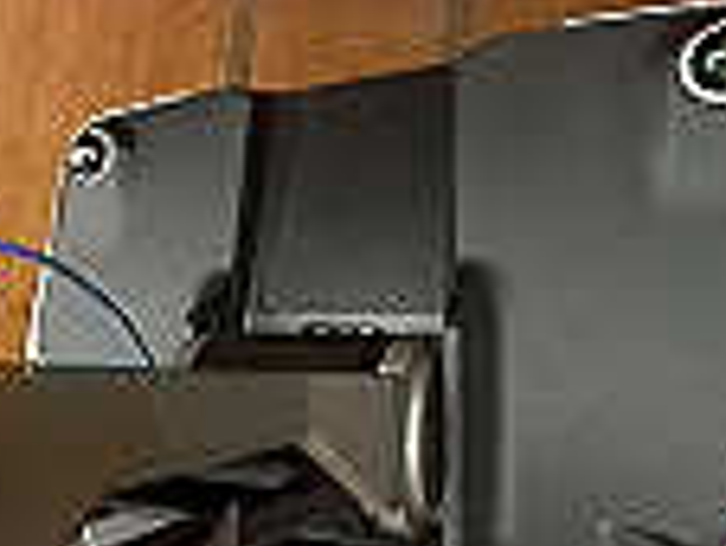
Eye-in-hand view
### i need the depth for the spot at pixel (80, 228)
About 56.0 cm.

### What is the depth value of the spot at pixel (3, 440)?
About 13.4 cm.

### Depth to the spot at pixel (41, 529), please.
About 14.1 cm.

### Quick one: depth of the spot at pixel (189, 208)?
About 51.8 cm.

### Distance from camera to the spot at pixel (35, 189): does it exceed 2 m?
No.

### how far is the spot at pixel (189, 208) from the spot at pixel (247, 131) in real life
About 8.7 cm.

